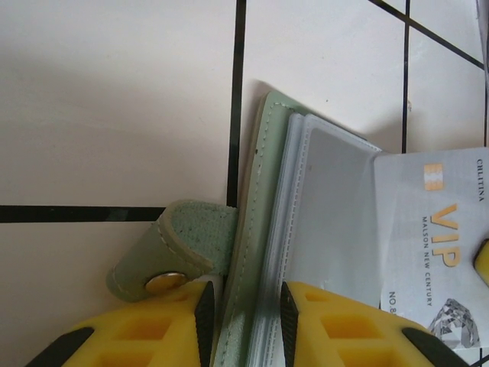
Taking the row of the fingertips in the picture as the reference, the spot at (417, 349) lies below it.
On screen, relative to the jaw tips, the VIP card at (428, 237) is higher.
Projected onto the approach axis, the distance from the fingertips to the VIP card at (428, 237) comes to 37 mm.
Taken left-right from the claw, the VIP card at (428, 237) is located 78 mm to the right.
